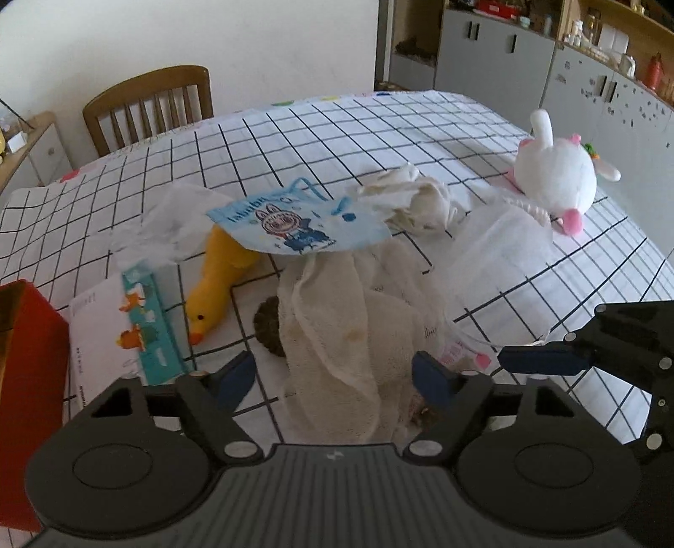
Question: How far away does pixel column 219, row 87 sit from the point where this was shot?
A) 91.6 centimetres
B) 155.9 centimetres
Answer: A

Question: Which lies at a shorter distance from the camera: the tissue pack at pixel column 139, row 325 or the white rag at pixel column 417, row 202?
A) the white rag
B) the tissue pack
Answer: B

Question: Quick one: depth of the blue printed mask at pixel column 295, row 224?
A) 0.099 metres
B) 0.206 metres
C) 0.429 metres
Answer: B

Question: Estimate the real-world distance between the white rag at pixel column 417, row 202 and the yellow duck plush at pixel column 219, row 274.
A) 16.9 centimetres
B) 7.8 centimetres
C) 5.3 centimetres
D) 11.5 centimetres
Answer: A

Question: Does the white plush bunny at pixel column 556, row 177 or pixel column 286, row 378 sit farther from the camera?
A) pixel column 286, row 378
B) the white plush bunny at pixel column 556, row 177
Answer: B

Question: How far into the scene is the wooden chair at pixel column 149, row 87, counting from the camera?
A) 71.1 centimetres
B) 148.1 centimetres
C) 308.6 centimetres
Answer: A

